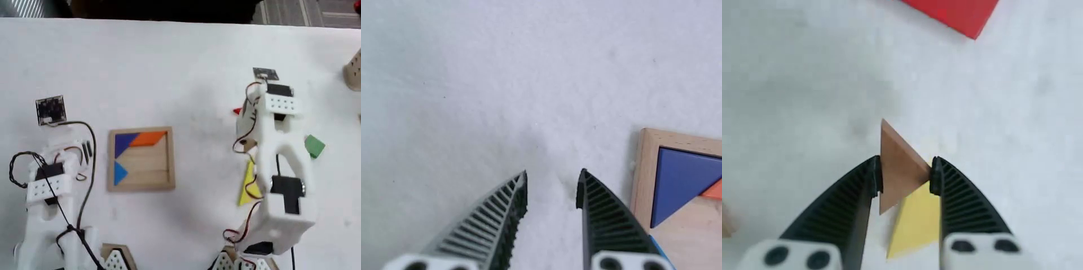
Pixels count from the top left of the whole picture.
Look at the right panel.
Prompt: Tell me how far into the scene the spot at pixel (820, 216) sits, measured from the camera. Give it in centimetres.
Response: 9.1 centimetres.

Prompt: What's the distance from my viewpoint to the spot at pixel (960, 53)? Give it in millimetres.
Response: The camera is 133 millimetres from the spot at pixel (960, 53).

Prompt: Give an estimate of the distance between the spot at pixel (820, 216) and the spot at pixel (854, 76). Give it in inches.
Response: approx 3.1 inches

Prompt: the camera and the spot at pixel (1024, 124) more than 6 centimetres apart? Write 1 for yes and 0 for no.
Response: 1

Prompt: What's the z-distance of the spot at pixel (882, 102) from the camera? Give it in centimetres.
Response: Close to 14.8 centimetres.

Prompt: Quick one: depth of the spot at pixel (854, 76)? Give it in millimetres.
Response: Depth: 141 millimetres.

